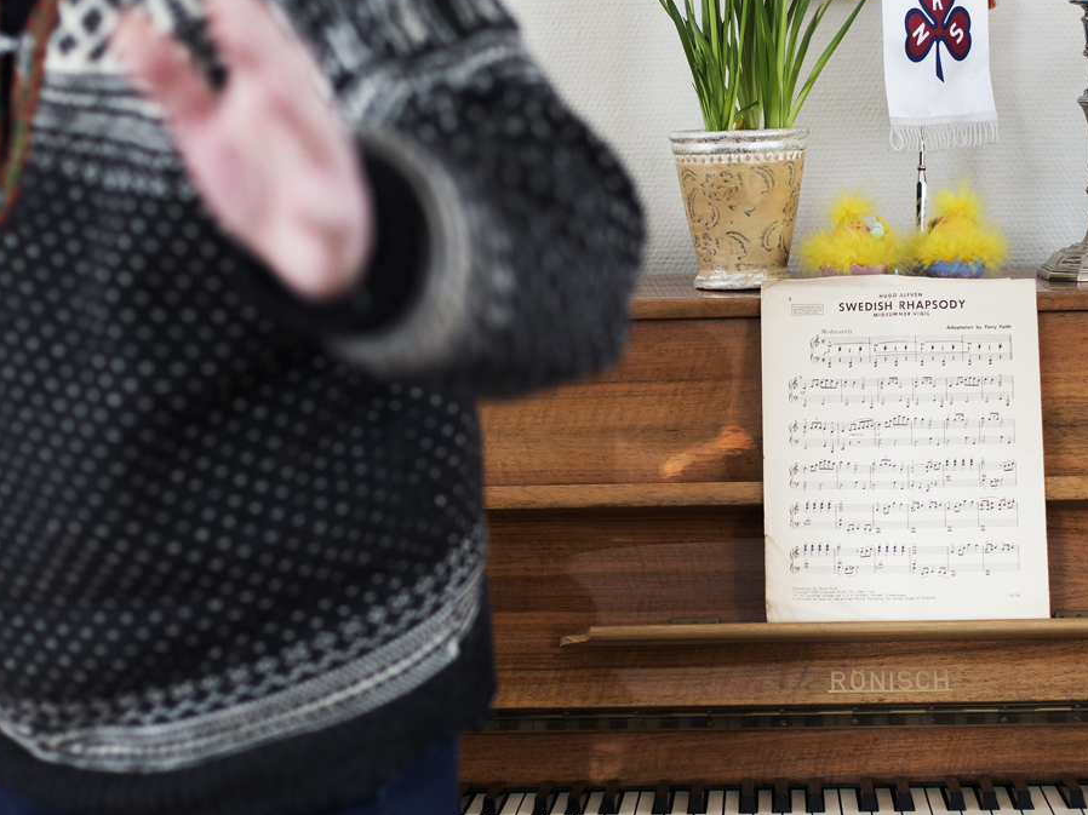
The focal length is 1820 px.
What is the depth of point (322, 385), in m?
0.985
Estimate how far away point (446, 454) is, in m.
1.029
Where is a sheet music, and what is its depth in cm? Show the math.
Position in the image: (902, 449)
Endpoints: (886, 275), (917, 617)
Apparent span = sqrt((917 - 886)**2 + (617 - 275)**2) = 343 px
Actual span ~ 29.2 cm
Distance from the camera = focal length * actual span / apparent span = 1820 * 29.2 / 343 = 154.9 cm
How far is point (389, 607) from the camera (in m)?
1.024
